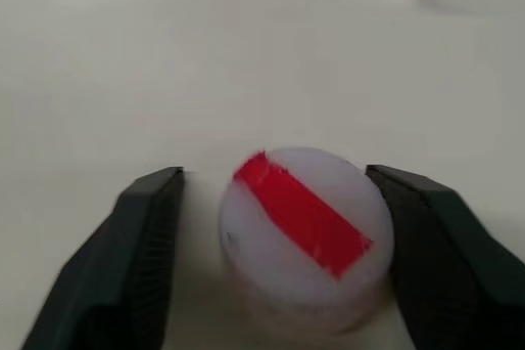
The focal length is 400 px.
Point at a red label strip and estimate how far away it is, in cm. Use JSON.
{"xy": [308, 221], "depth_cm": 7.7}
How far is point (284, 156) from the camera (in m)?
0.087
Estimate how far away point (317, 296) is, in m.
0.072
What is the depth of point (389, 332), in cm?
8.2
